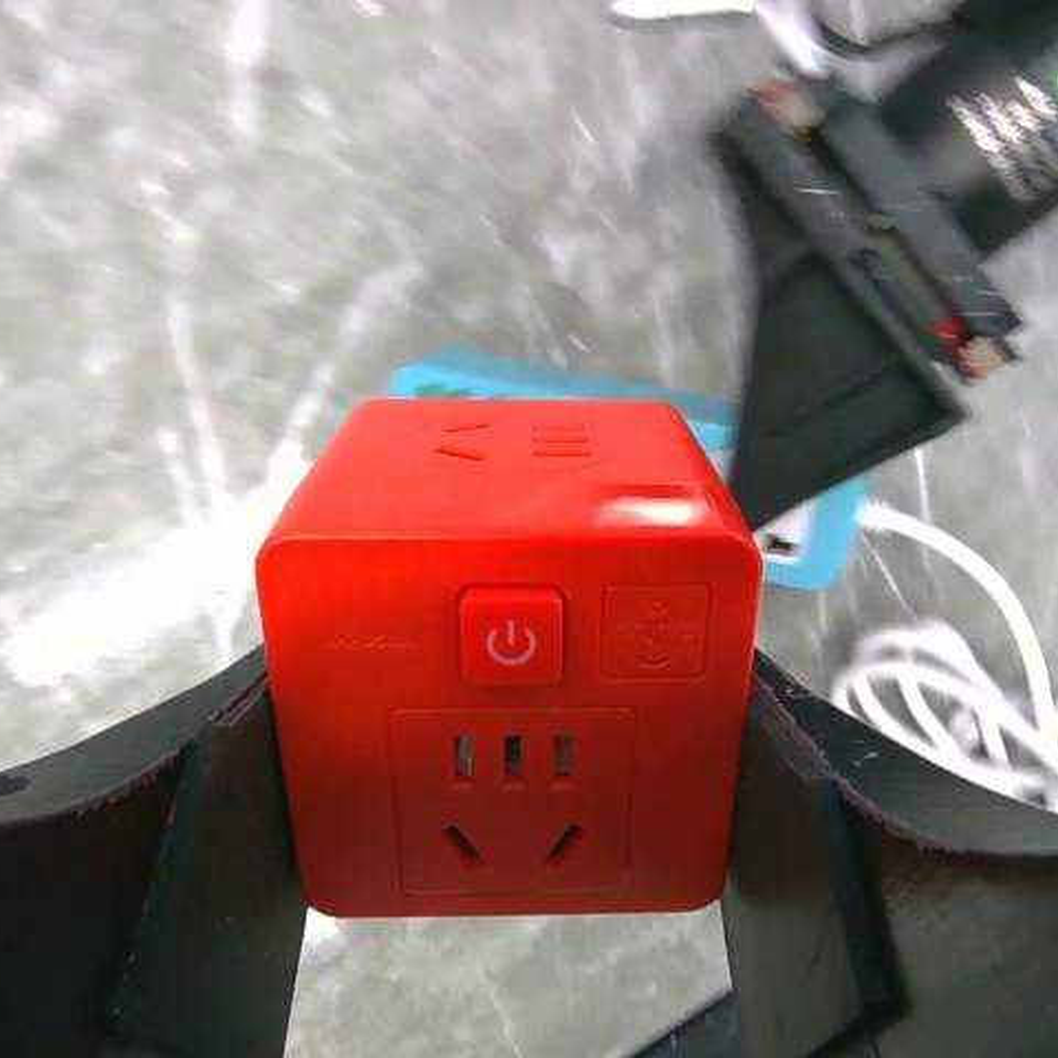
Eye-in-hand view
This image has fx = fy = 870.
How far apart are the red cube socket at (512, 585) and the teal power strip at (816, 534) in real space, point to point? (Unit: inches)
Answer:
About 7.7 inches
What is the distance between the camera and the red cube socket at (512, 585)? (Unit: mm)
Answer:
About 99 millimeters
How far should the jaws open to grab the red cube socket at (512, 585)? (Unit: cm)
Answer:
About 5.8 centimeters
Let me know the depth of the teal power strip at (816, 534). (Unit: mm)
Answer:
About 274 millimeters
